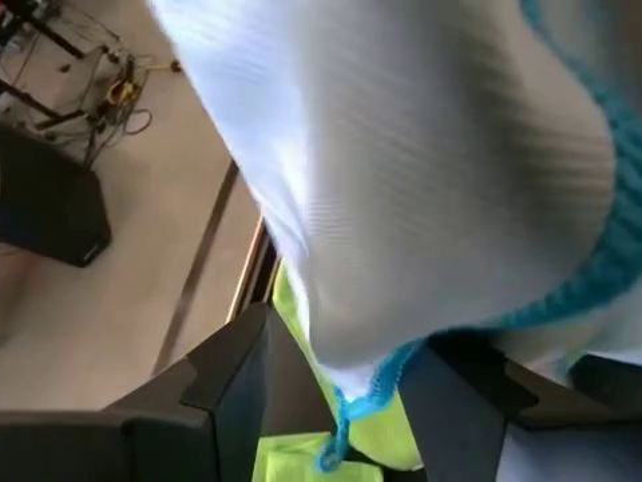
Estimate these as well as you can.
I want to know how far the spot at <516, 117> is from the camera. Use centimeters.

~6.5 cm.

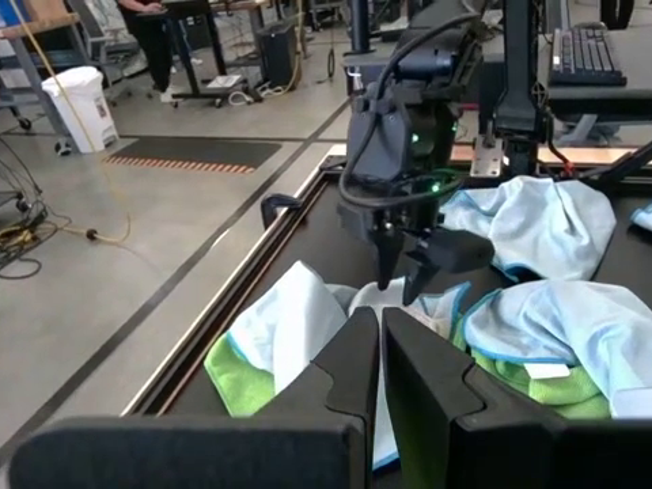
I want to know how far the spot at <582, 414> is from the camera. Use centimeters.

~37.0 cm.

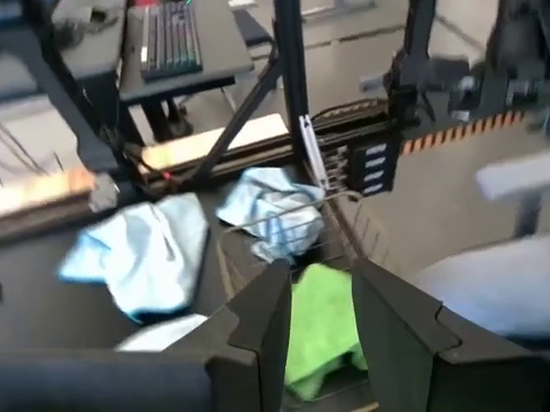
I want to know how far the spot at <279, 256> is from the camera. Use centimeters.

~61.0 cm.

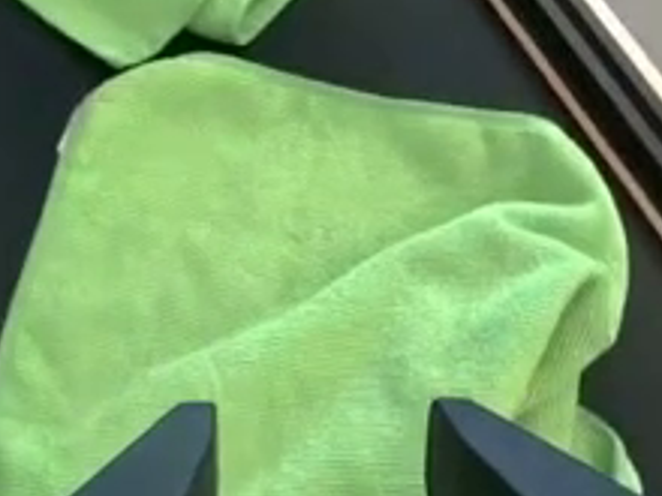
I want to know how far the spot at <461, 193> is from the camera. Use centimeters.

~38.7 cm.

